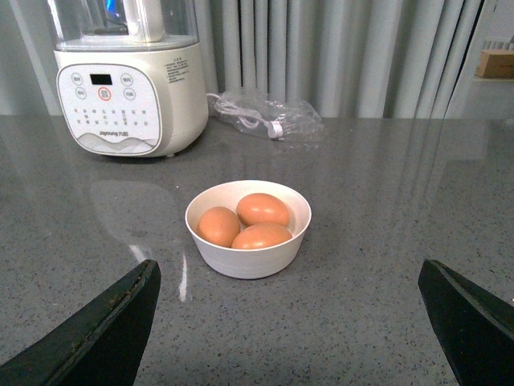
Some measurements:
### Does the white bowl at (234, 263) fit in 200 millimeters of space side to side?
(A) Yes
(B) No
A

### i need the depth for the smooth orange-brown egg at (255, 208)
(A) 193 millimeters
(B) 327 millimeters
B

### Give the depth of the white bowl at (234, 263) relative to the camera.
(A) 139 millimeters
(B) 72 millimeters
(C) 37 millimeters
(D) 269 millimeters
D

